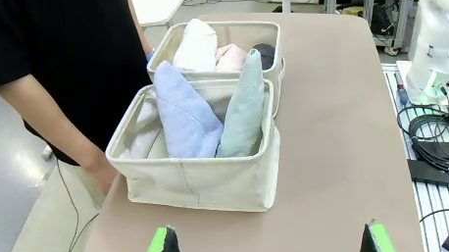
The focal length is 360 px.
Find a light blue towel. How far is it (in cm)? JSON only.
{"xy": [194, 130], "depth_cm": 62.8}
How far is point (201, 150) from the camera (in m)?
0.618
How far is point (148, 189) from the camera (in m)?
0.627
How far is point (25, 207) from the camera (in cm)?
173.1
